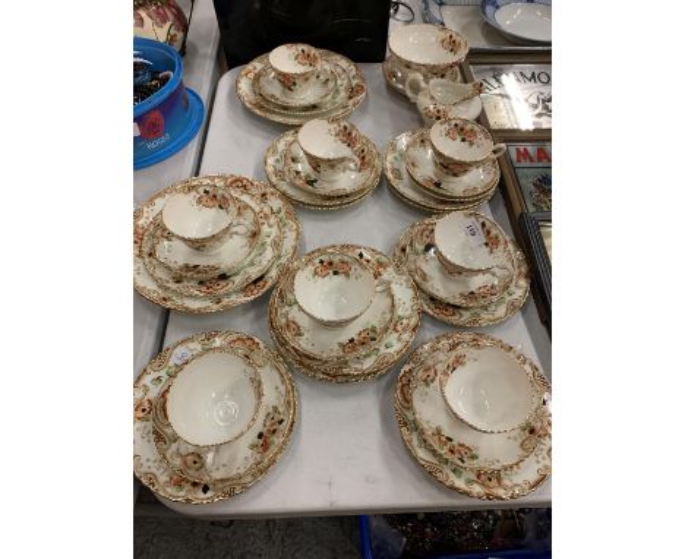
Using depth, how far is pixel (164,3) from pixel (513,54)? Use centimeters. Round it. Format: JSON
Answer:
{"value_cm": 60}
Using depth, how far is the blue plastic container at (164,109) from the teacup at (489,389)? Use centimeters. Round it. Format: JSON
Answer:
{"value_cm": 60}
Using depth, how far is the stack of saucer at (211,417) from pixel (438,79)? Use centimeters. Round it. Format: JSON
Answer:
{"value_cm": 64}
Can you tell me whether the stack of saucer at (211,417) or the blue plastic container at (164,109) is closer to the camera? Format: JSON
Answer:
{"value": "stack of saucer"}
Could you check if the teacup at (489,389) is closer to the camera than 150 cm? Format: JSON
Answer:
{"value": true}
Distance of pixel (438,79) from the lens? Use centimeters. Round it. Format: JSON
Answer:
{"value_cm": 109}
